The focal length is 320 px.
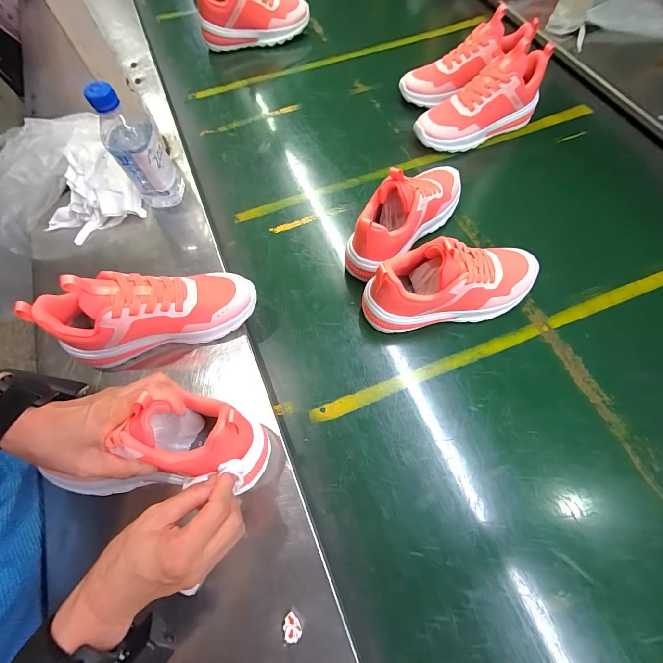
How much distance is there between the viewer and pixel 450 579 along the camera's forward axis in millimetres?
331

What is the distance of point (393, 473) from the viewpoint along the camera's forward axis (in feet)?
1.218

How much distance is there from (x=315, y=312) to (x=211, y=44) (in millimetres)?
691

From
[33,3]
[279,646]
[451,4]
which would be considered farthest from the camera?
[33,3]

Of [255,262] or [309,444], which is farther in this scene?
[255,262]

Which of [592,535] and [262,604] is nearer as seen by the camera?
[262,604]

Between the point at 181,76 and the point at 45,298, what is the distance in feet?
2.089

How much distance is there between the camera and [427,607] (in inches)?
12.69

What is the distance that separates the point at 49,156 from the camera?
0.461 m

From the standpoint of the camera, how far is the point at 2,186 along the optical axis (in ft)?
1.444

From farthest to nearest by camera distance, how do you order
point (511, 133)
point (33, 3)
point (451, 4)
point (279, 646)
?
point (33, 3), point (451, 4), point (511, 133), point (279, 646)

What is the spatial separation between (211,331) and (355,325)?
18.9cm

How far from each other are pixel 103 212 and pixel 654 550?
31.98 inches

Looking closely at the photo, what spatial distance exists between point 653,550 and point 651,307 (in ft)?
0.993

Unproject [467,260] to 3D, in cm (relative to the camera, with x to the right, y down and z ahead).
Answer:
(16.1, -8.4, 37.4)

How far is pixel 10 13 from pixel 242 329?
124.8cm

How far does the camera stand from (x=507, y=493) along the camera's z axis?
14.14 inches

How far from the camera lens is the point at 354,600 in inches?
12.89

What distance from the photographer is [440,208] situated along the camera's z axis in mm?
473

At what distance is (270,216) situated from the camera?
20.85 inches

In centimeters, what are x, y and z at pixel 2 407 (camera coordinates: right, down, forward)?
(-27.0, 6.3, 25.9)

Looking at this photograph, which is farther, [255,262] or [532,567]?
[255,262]

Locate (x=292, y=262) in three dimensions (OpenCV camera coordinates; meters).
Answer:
(-0.060, -0.107, 0.492)
